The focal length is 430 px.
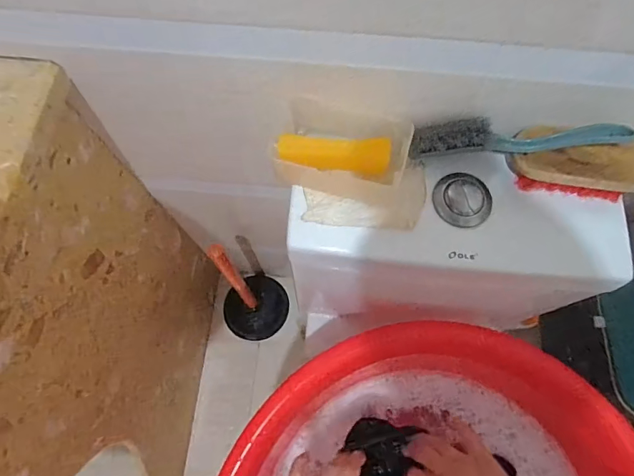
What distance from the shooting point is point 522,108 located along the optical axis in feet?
1.395

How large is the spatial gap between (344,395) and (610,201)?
408 millimetres

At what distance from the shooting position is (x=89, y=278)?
1.788 feet

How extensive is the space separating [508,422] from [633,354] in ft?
0.952

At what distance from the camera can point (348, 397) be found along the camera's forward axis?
1.998 feet

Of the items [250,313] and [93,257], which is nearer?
[93,257]

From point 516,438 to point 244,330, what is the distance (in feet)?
2.254

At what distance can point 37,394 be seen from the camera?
469 mm

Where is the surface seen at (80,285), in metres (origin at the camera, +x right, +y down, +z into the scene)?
(-0.282, 0.056, 0.526)

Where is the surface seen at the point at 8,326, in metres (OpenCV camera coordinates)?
(-0.287, 0.082, 0.415)

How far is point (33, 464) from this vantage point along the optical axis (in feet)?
1.562

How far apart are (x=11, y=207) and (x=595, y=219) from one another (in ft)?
1.790

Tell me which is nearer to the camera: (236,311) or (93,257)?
(93,257)

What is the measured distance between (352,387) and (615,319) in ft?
1.586

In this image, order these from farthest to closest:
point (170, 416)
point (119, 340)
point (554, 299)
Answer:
point (170, 416), point (119, 340), point (554, 299)

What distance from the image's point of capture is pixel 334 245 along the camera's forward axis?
42.6 centimetres

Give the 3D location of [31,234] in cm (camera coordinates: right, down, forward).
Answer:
(-28.0, -0.4, 43.2)

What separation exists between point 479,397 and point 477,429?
4.1 cm

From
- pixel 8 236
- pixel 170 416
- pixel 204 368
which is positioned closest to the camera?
pixel 8 236

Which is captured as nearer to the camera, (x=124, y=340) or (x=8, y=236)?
(x=8, y=236)

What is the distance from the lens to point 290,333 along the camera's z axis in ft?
3.620

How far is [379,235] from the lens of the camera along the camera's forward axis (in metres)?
0.421

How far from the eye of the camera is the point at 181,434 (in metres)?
1.011
